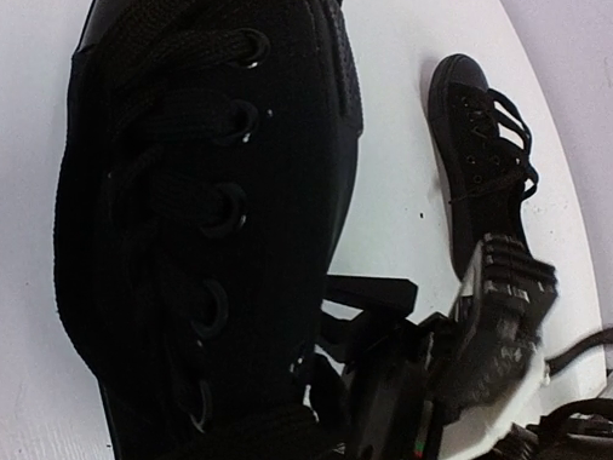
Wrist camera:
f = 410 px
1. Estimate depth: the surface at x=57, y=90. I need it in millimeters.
Roughly 249 mm from the viewpoint.
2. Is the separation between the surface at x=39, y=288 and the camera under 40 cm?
yes
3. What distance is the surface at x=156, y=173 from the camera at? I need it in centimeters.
7.6 cm.
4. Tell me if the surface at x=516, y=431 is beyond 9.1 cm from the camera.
yes
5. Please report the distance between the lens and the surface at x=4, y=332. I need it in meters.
The camera is 0.203 m from the surface at x=4, y=332.
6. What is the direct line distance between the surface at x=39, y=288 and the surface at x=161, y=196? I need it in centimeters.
That's roughly 20.5 cm.
